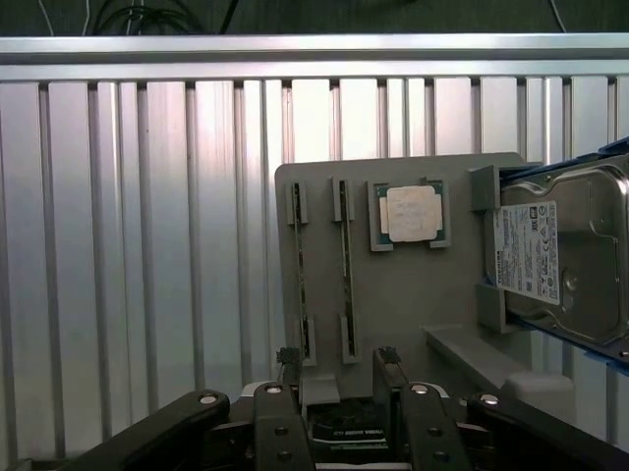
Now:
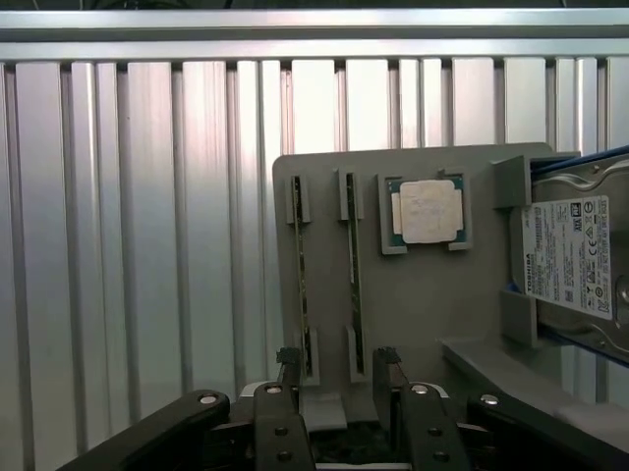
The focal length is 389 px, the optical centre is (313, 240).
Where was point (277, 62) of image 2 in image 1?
[279, 81]
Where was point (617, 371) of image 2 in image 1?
[579, 353]
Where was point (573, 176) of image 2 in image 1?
[532, 183]
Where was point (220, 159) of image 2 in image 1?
[228, 166]
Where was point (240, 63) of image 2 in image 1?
[246, 82]
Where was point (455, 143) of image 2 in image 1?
[437, 152]
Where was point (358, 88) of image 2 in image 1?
[350, 104]
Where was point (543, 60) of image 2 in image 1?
[514, 79]
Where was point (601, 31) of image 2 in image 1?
[566, 54]
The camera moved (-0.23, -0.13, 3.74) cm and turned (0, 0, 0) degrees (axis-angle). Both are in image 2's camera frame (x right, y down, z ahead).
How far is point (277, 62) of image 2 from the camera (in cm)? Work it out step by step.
Match in image 1: (279, 81)
Lens distortion: small
Corrected for the turn = (279, 81) rotated by (0, 0, 0) degrees = (279, 81)
Disparity in y = 81 - 62 = 19 px
Pixels from centre = 81 - 240 = -159 px
Depth = (focal length · move down - pixels from centre · move ahead) / disparity = (389 · (-0.13) - (-159) · 3.74) / 19 = (-50.57 - (-594.66)) / 19 = 544.09 / 19 = 28.6 cm
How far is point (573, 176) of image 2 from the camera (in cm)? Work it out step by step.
Match in image 1: (532, 183)
Lens distortion: small
Corrected for the turn = (532, 183) rotated by (0, 0, 0) degrees = (532, 183)
Disparity in x = 532 - 573 = -41 px
Pixels from centre = 532 - 313 = 219 px
Depth = (focal length · move right - pixels from centre · move ahead) / disparity = (389 · (-0.23) - 219 · 3.74) / (-41) = (-89.47 - 819.06) / (-41) = -908.53 / (-41) = 22.2 cm
